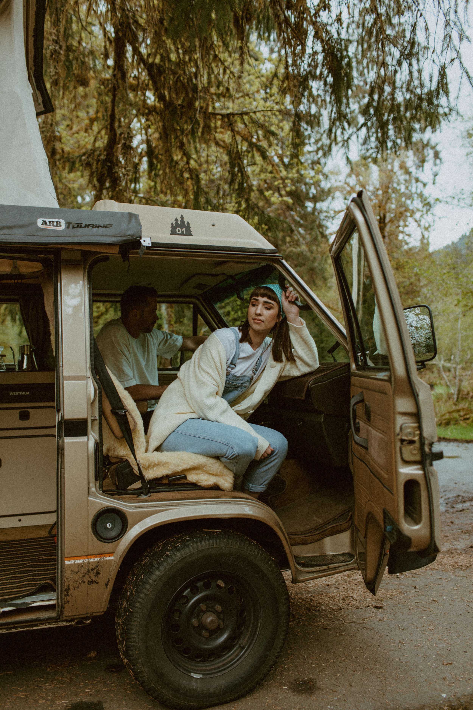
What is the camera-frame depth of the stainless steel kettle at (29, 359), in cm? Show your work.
Opposite edges: (28, 344), (28, 370)
True size across the view ≈ 20.2 cm
Size in pixels = 370 - 344 = 26 px
Focal length ≈ 530 px
Distance from the camera = focal length * true size / size in pixels = 530 * 20.2 / 26 = 411.8 cm
